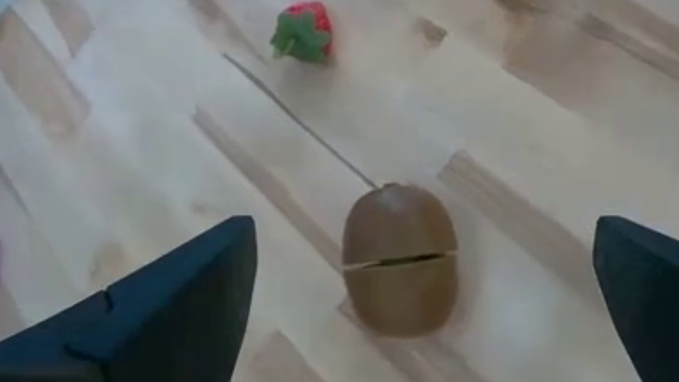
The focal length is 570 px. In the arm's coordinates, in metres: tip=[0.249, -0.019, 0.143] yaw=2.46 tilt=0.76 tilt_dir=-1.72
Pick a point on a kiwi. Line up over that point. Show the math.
Kiwi: pixel (398, 259)
Where the gripper would land: (567, 272)
Offset right in the picture ≈ -0.059 m
Offset up in the picture ≈ 0.005 m
Picture right, in the arm's axes = (cos(yaw), sin(yaw)) = (cos(2.46), sin(2.46)) = (-0.777, 0.630)
Picture up, in the arm's axes = (-sin(yaw), cos(yaw)) = (-0.630, -0.777)
Move = offset right · picture right + offset up · picture up = -0.059 · (-0.777, 0.630) + 0.005 · (-0.630, -0.777) = (0.043, -0.041) m
Goal = tip + move = (0.249, -0.019) + (0.043, -0.041) = (0.292, -0.060) m
Length of the move = √(0.043² + (-0.041)²) = 0.059 m
Lined up to begin with (within 0.02 m)? 0.059 ≥ 0.02, so no
